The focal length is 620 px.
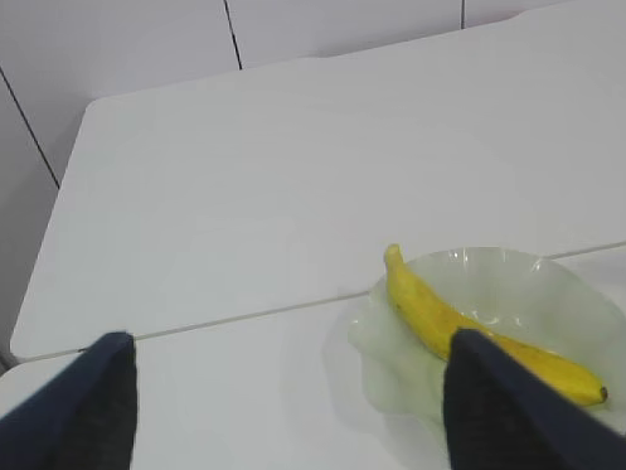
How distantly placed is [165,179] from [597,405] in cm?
60.9

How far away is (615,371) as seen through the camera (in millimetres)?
493

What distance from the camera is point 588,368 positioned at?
510 millimetres

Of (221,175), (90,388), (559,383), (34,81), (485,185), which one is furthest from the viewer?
(34,81)

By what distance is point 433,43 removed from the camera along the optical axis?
1071 millimetres

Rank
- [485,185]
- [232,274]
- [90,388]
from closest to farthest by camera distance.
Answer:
[90,388] < [232,274] < [485,185]

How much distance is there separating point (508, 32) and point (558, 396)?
106.9cm

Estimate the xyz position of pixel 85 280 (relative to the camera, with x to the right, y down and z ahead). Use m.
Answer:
(-0.271, 0.054, 0.726)

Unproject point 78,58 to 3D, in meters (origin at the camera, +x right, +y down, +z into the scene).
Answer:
(-0.410, -0.309, 1.058)

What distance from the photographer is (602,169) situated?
0.748 m

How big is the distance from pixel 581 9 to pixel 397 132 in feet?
1.510

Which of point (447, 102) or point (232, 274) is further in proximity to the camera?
point (447, 102)

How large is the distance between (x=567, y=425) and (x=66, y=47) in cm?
111.6

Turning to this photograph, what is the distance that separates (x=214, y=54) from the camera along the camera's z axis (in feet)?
3.569

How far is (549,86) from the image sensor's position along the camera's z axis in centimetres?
90.7

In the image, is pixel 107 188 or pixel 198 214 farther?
pixel 107 188

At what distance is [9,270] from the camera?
1.337 meters

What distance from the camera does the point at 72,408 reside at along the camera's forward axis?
0.088m

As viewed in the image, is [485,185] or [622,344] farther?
[485,185]

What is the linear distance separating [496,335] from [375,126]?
431 millimetres

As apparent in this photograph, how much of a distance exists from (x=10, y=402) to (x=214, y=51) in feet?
2.286

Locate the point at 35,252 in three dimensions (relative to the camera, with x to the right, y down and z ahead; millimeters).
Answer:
(-601, 38, 1321)

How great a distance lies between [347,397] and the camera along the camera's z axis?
0.554 meters
